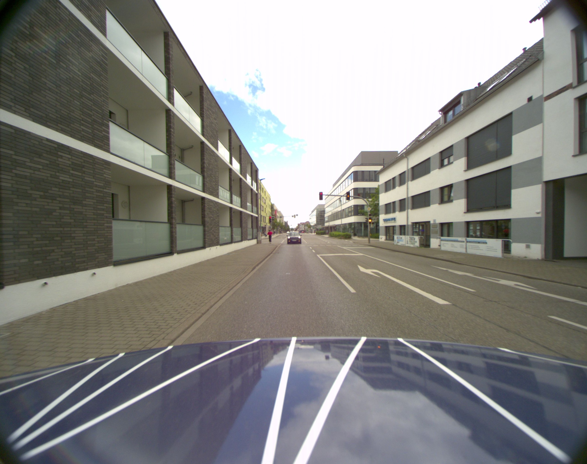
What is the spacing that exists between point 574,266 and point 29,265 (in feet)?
53.0

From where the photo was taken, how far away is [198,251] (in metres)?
10.3

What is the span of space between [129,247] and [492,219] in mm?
17144

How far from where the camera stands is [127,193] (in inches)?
311

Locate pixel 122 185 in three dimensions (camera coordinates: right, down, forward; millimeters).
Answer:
(-6008, -1709, 7210)

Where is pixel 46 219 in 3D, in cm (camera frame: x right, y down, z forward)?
(-479, -28, 398)

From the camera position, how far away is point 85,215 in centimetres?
469

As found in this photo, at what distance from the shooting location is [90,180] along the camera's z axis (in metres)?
4.81

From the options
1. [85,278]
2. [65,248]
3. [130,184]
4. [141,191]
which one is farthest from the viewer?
[141,191]

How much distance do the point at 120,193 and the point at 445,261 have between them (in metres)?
14.8

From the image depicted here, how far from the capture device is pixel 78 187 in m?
4.55

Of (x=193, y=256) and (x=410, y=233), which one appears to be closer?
(x=193, y=256)

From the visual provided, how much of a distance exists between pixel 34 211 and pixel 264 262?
902cm

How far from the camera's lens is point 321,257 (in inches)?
508

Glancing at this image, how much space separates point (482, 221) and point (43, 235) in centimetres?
1824

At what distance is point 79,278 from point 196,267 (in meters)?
4.98

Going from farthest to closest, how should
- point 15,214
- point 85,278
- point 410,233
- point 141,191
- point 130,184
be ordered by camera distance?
point 410,233 > point 141,191 > point 130,184 > point 85,278 > point 15,214

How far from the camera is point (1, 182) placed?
335 centimetres

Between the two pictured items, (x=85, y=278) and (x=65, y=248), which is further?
(x=85, y=278)

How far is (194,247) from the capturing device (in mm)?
9789

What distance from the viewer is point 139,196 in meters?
7.91

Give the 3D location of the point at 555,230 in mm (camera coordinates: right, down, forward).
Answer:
(11538, -149, 9120)
